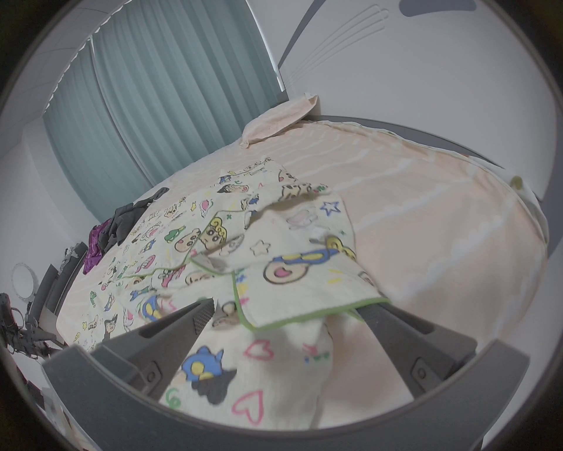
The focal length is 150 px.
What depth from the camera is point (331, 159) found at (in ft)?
0.887

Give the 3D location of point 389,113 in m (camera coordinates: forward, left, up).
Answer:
(0.249, -0.247, 0.256)

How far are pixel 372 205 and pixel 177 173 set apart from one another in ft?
4.325

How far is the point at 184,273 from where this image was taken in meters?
0.161

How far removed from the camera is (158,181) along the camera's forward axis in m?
1.444

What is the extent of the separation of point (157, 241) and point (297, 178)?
300 mm

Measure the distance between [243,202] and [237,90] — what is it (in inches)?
61.68

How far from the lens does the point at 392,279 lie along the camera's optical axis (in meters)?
0.095

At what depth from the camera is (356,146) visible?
275mm

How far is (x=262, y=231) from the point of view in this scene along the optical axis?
16.7 cm

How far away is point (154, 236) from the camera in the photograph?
0.983ft

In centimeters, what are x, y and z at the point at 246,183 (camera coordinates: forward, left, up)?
(28.4, 6.7, 8.1)

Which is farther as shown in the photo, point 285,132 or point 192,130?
point 192,130

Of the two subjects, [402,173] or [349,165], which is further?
[349,165]

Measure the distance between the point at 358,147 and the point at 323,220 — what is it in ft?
0.749

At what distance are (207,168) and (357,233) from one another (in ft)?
2.250

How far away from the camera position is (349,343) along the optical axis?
0.078 meters

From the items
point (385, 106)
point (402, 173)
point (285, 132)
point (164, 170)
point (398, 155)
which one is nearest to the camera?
point (402, 173)

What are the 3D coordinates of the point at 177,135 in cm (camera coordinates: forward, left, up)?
(121.8, 106.2, 92.0)

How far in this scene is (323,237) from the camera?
0.134 meters

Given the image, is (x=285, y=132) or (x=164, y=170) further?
(x=164, y=170)

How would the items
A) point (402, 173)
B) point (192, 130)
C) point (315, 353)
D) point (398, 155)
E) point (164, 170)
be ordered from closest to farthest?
1. point (315, 353)
2. point (402, 173)
3. point (398, 155)
4. point (192, 130)
5. point (164, 170)

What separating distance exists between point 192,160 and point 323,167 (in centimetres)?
165.7
